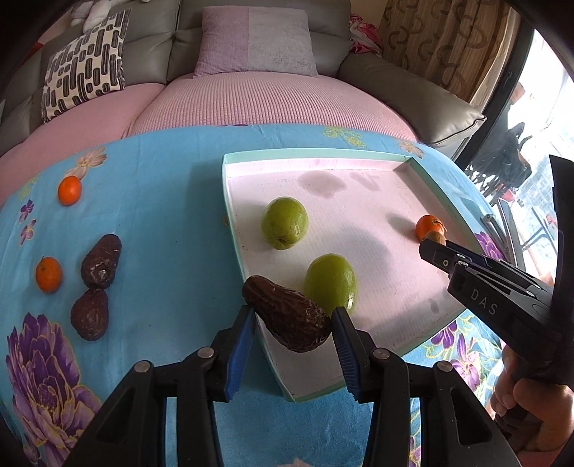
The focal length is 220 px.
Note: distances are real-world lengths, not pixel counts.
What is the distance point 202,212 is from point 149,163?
12.0cm

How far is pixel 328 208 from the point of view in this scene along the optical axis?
0.222 meters

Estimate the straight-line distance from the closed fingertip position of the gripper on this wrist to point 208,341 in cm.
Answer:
6.2

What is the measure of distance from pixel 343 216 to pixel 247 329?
0.160 meters

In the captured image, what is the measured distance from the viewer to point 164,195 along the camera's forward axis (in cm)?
19.6

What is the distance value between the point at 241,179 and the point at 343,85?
604 millimetres

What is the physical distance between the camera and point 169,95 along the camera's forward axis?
361 mm

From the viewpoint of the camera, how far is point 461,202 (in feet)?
0.994

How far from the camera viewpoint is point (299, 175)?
244 mm

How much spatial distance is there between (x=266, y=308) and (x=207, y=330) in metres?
0.061

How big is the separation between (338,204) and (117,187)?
25.7 cm

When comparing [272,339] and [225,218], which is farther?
[225,218]

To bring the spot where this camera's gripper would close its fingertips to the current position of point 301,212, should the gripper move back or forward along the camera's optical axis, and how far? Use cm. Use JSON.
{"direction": "forward", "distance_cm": 3.9}

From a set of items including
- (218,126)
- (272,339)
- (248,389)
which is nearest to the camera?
(248,389)

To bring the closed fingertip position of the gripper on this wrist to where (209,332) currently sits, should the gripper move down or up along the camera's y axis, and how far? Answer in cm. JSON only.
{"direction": "down", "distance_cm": 2.0}

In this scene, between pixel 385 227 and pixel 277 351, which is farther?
pixel 385 227

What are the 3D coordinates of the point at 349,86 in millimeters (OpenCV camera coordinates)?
(191, -546, 553)

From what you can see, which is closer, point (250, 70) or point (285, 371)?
point (285, 371)

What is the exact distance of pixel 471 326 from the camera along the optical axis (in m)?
0.174

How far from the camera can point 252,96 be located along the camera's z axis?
368 millimetres

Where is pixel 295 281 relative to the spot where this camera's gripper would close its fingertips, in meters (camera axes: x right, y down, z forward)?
(0.004, -0.013, 0.040)

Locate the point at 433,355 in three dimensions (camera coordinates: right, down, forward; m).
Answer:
(0.129, 0.092, 0.153)

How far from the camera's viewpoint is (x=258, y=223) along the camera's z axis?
0.640 ft

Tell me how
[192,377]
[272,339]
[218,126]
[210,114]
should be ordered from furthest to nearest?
1. [210,114]
2. [218,126]
3. [272,339]
4. [192,377]

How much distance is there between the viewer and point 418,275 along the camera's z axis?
7.74 inches

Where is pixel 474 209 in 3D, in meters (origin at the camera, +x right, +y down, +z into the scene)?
(0.356, -0.085, 0.311)
